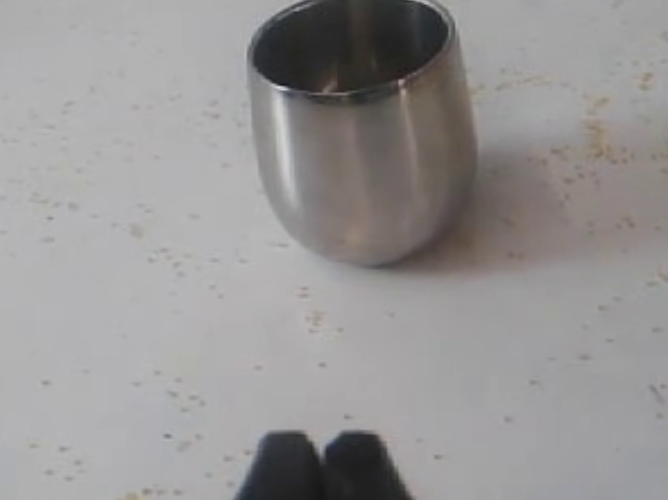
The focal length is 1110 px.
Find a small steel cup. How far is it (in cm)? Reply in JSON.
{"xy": [386, 50], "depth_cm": 38.4}
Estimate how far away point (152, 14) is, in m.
0.550
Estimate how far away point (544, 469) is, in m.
0.298
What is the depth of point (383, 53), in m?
0.385
